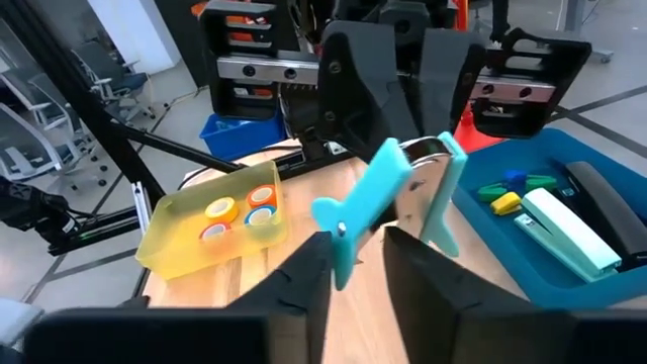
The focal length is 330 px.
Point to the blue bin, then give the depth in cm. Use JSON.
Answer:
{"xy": [505, 265], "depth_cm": 40.4}

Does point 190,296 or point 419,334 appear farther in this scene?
point 190,296

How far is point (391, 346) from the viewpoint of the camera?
1.234 ft

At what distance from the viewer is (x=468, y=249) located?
452mm

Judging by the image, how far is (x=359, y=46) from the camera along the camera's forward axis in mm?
139

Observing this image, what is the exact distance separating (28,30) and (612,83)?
120.75 inches

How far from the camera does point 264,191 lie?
66.5cm

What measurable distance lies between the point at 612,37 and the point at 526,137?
3.756m

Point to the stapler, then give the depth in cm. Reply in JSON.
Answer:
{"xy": [566, 235], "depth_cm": 37.3}

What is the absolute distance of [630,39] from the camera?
2.695 m

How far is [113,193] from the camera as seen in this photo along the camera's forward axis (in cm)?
294.0

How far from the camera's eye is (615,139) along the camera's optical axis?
71.29 inches

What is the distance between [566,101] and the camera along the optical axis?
7.334 feet

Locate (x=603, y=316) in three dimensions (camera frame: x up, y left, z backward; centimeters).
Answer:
(-1.4, -3.0, -3.4)

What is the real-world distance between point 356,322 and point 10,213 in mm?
722

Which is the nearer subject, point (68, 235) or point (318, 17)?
point (318, 17)

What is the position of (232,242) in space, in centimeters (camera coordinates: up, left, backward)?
(-9.9, 15.5, -55.0)

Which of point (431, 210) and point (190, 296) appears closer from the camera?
point (431, 210)

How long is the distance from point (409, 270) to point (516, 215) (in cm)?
46.7
